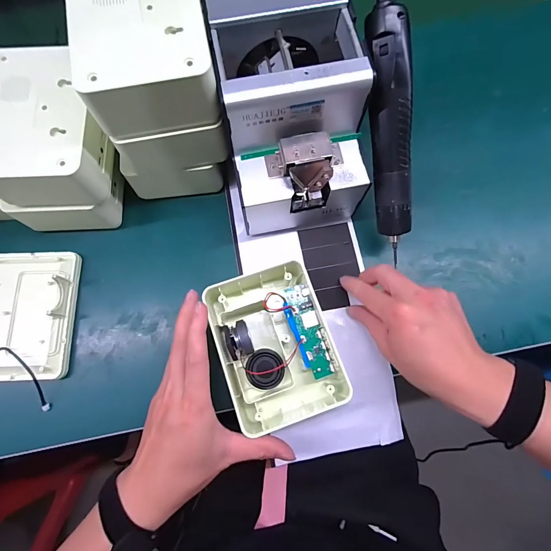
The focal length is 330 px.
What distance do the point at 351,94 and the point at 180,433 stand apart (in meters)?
0.334

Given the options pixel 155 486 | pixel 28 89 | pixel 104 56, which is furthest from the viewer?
pixel 28 89

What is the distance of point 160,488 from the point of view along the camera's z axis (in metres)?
0.257

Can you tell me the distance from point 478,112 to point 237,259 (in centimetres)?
36.3

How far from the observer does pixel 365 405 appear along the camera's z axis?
0.339 meters

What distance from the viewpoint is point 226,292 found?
1.163 ft

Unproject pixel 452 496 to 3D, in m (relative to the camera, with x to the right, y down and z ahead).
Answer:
(0.561, 0.701, 1.066)

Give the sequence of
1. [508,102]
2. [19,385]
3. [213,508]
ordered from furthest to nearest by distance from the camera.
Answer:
[508,102]
[213,508]
[19,385]

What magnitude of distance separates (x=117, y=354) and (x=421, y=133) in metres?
0.443

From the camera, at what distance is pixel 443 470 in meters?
1.096

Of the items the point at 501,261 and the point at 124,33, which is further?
the point at 501,261

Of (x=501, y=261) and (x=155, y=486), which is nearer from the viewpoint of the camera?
(x=155, y=486)

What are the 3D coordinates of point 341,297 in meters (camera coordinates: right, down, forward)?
(0.071, 0.023, 0.359)

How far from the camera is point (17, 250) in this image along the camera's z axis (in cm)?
36.7

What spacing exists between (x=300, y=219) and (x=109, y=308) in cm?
23.6

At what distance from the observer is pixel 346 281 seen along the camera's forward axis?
0.353 metres

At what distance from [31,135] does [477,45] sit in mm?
565

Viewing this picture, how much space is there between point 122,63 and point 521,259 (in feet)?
1.445

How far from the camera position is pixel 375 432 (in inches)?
13.46

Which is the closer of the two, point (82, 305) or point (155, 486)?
point (155, 486)

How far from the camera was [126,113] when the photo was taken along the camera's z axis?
256 millimetres

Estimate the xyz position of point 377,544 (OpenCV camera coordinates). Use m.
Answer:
(0.109, 0.288, 0.359)

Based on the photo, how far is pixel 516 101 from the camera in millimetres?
426
